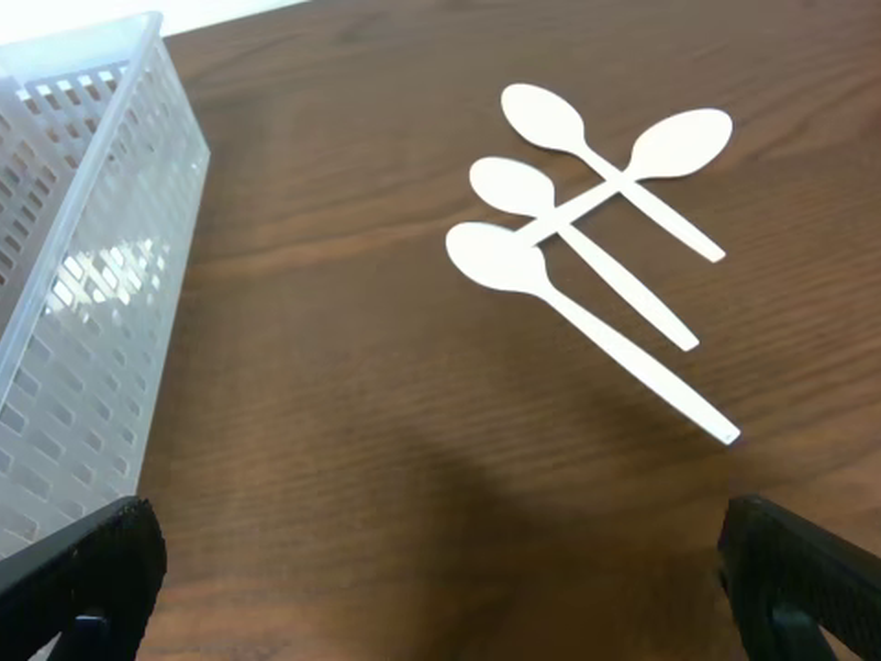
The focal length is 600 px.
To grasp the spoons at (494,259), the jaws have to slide right.
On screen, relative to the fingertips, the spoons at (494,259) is higher.
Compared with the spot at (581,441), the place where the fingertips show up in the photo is lower.
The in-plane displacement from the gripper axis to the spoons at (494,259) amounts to 3.1 cm right and 2.1 cm down.
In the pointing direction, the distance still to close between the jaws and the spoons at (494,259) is 21.3 cm.
